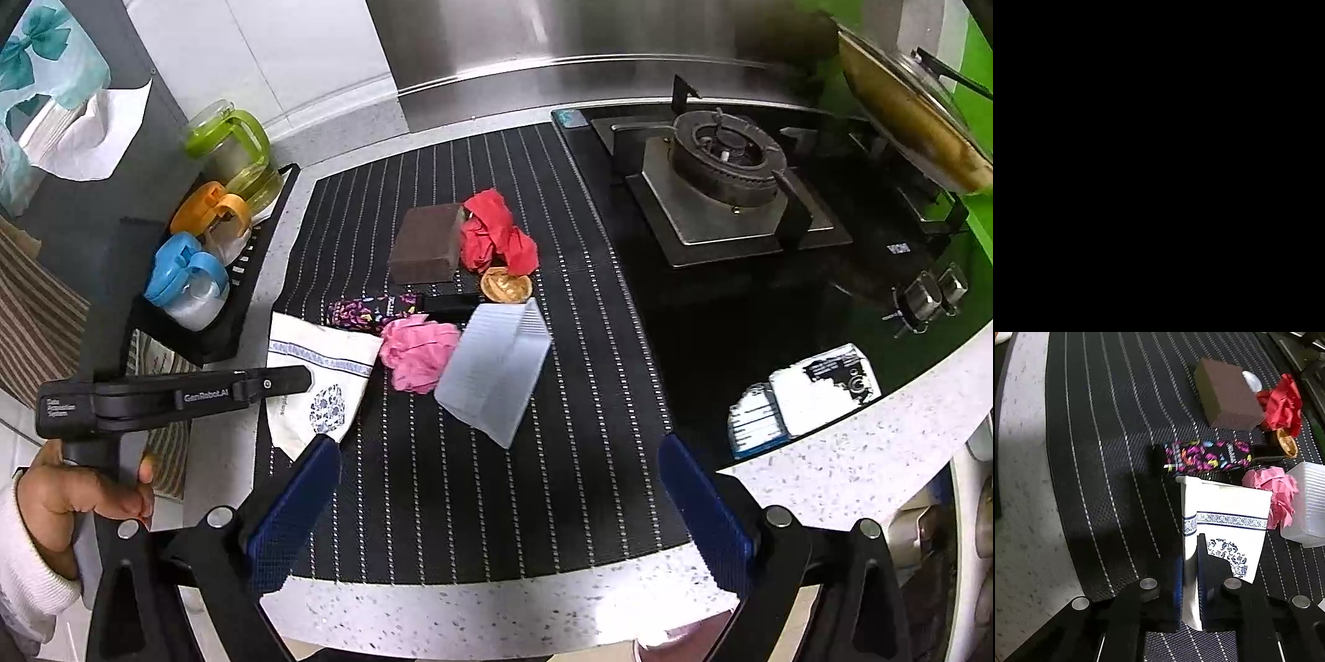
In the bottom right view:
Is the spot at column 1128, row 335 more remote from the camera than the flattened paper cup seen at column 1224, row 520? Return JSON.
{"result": true}
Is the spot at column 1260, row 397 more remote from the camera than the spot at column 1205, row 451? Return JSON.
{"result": true}
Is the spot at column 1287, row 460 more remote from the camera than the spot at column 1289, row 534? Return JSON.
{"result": true}
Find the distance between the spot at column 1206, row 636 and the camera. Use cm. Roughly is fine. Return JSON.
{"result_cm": 14}
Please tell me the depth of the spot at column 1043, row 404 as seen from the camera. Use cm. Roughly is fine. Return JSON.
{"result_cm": 15}
